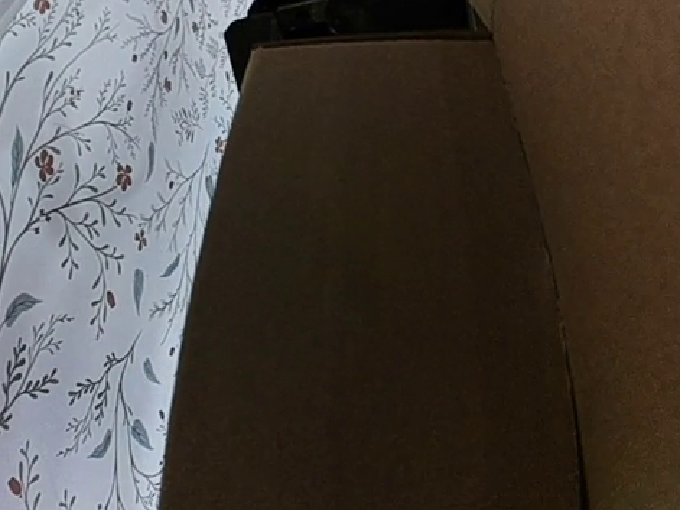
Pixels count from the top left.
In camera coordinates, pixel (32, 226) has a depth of 9 inches.
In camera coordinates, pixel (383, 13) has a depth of 6 inches.
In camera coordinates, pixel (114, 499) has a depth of 10 inches.
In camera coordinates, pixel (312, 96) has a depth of 4 inches.
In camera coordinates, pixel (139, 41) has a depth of 13 inches.
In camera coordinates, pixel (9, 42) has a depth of 8 inches.
